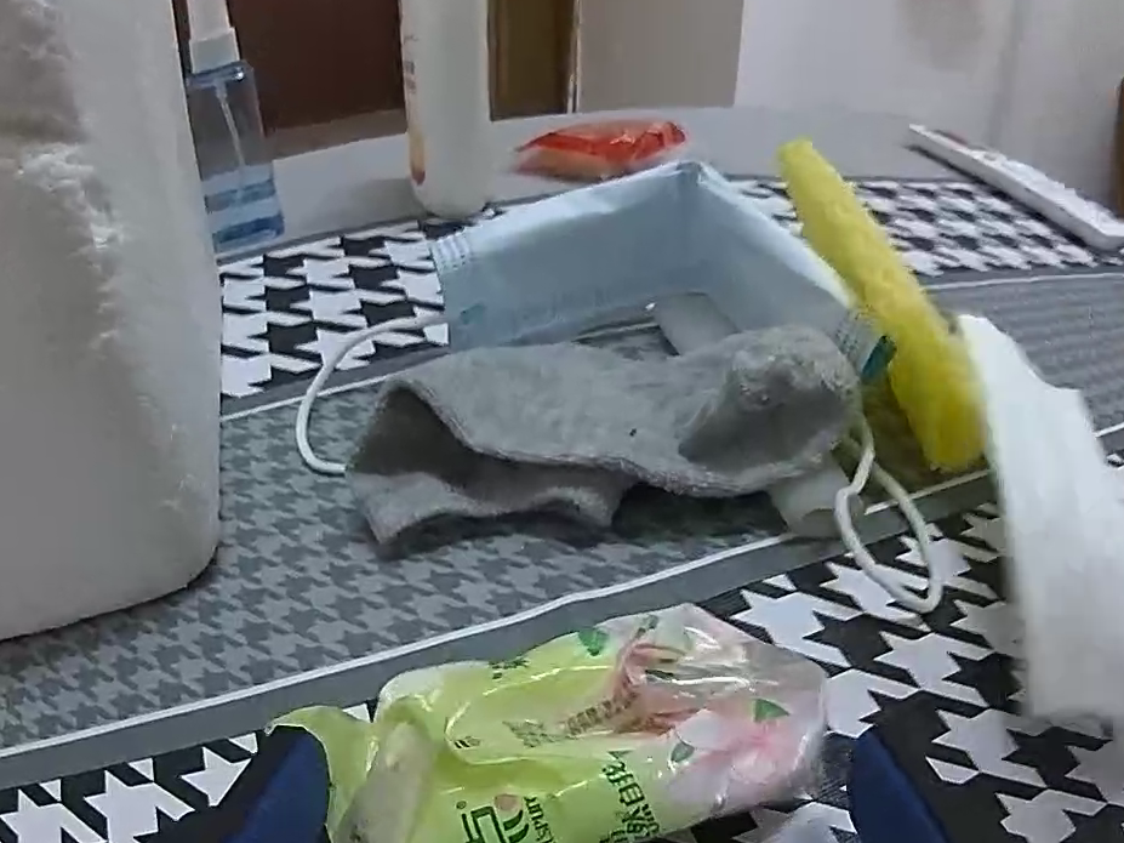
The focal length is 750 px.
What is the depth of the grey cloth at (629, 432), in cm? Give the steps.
Real size ≈ 11.8 cm
Edge pixels: (357, 453), (852, 416)
Apparent size = √((852 - 357)² + (453 - 416)²) = 496 px
Depth = focal length · real size / apparent size = 750 · 11.8 / 496 = 17.8 cm
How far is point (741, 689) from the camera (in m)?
0.117
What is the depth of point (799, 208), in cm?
20.8
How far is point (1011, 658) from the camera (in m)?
0.154
